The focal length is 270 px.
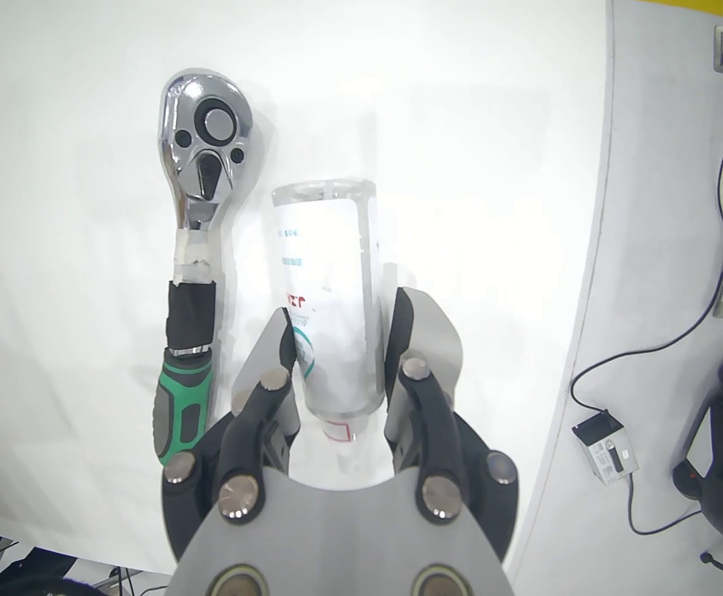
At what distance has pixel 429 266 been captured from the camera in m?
0.132

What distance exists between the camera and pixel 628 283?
685 mm

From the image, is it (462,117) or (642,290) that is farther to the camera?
(642,290)

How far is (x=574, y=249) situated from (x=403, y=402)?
0.374 ft

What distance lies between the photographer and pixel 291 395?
0.295ft

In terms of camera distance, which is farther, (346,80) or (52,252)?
(52,252)

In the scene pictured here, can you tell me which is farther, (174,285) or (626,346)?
(626,346)

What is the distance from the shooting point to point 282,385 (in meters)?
0.089

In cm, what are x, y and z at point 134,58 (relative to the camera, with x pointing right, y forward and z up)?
(-9.7, 10.8, 10.6)

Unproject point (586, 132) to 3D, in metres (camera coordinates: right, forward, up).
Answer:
(0.101, 0.109, 0.072)

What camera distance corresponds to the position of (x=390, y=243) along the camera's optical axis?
13.0cm

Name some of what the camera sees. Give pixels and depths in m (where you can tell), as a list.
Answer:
- wrench (192, 225): 0.113 m
- small adapter (604, 445): 0.754 m
- clear bottle (327, 281)

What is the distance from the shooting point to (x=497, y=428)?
6.33 inches

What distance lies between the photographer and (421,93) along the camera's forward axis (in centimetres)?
10.9

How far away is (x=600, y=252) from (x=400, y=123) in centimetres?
84.0

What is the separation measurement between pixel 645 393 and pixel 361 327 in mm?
1115

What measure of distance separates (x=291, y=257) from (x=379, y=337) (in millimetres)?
46

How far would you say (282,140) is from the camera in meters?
0.118
